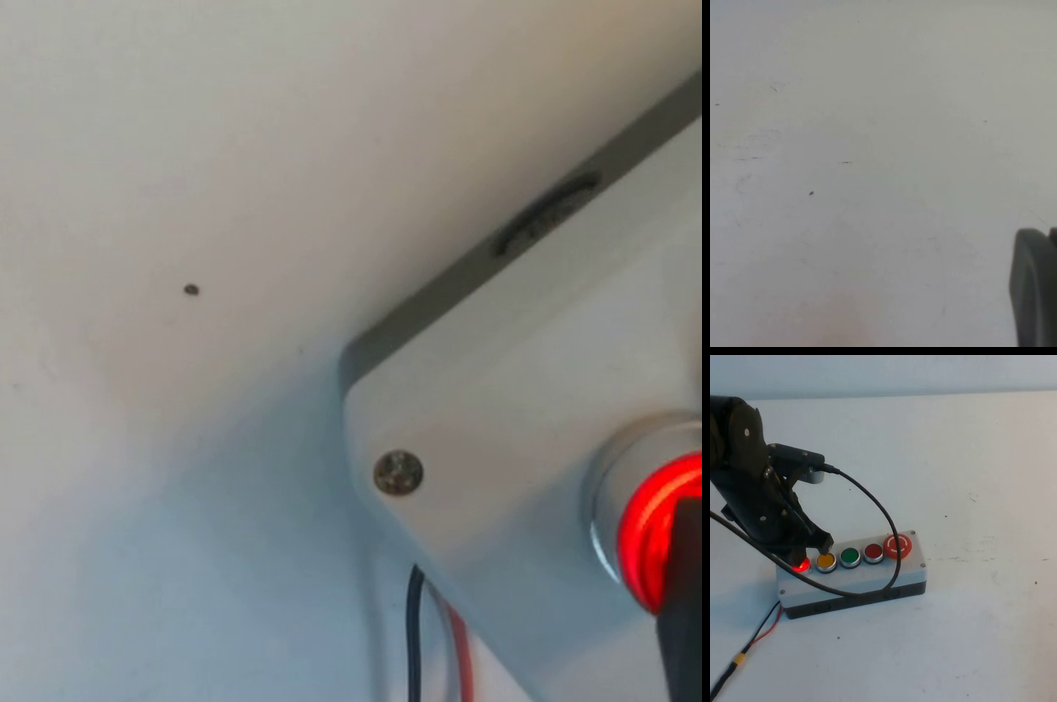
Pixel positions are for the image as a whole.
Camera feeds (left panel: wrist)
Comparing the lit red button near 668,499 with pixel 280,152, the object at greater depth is pixel 280,152.
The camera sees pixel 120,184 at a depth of 0.211m.
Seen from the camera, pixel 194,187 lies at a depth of 0.211m.
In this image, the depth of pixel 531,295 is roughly 0.142m.
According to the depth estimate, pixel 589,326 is 0.139m from the camera.
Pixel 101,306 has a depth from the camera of 0.216m.
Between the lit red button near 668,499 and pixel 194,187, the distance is 0.128m.
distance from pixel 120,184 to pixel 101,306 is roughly 0.027m
